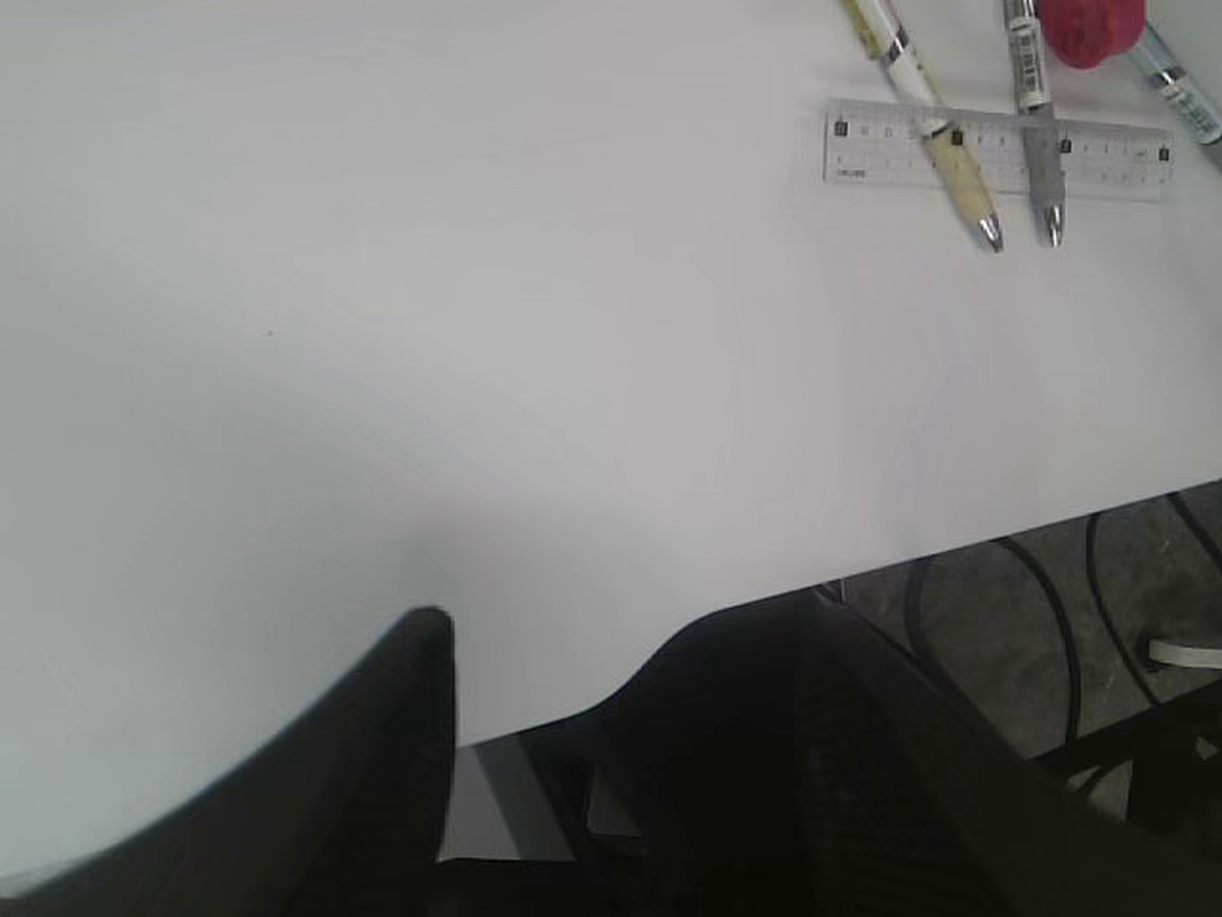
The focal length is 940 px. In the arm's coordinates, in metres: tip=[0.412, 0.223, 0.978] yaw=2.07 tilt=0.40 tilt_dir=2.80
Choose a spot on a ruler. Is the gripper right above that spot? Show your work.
Ruler: at (1089, 159)
Spot straight below the gripper: (437, 456)
Gap right in the image ≈ 0.267 m
Gap up in the image ≈ 0.114 m
Image right, in the arm's axes = (cos(yaw), sin(yaw)) = (cos(2.07), sin(2.07)) = (-0.479, 0.878)
Image up, in the arm's axes = (-sin(yaw), cos(yaw)) = (-0.878, -0.479)
Move = gap right × image right + gap up × image up = 0.267 × (-0.479, 0.878) + 0.114 × (-0.878, -0.479) = (-0.228, 0.180) m
Goal = tip + move = (0.412, 0.223) + (-0.228, 0.180) = (0.184, 0.403) m
Length of the move = √((-0.228)² + 0.180²) = 0.290 m
Lined up (within 0.02 m)? 0.290 ≥ 0.02, so no
